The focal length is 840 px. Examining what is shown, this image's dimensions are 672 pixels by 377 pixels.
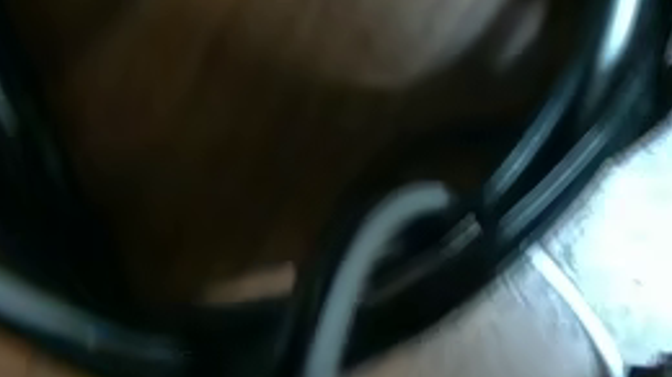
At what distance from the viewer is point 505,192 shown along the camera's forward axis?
0.388 ft

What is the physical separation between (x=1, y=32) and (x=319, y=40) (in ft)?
0.142

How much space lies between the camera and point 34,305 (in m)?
0.119

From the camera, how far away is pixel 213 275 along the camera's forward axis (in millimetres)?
140

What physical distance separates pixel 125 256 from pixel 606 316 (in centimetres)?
8.0

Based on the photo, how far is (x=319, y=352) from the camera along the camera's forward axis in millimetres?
105

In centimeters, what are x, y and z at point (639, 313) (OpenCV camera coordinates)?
(5.3, 2.2, 14.3)

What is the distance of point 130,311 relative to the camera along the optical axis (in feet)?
0.418

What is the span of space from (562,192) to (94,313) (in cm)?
6.7

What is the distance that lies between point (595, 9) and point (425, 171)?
0.124ft

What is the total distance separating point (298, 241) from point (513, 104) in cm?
4.1

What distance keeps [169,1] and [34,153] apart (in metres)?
0.028

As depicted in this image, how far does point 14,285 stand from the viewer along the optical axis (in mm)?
119

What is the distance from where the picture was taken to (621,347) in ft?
0.475

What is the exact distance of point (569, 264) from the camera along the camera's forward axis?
140mm

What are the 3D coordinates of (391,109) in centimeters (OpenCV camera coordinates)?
(0.9, -1.2, 13.1)

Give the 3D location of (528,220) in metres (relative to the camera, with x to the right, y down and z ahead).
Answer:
(0.028, 0.005, 0.119)

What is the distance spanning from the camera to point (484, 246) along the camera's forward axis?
11.9 centimetres
